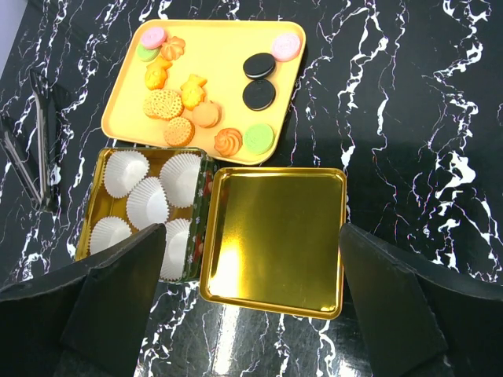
After turning the image 90 degrees counterclockwise, is the round orange cookie @ (178,133) above or below the black cookie @ (259,93)?

Below

Rotate the picture 90 degrees clockwise. Does the round orange cookie @ (178,133) end up above or below the black cookie @ (259,93)?

Above

